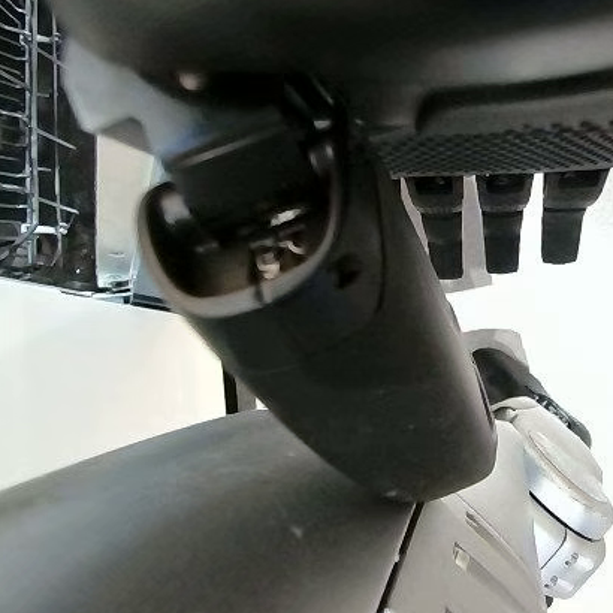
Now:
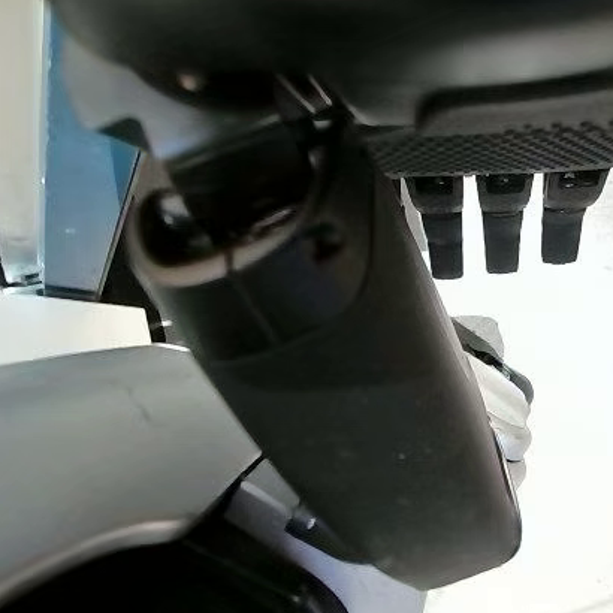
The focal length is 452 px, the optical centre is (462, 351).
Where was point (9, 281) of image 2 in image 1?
[100, 286]
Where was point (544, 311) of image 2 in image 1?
[609, 358]
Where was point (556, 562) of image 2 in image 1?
out of view
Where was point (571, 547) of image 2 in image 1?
out of view
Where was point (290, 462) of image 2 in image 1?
on the gripper
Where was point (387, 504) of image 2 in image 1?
on the gripper
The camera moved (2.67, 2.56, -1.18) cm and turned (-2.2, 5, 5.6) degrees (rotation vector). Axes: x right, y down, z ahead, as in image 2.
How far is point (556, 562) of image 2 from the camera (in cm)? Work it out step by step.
In image 1: out of view, so can't triangulate
Depth by eye: about 60.8 cm
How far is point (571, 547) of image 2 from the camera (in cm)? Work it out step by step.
In image 1: out of view, so can't triangulate
Depth by eye: about 60.6 cm
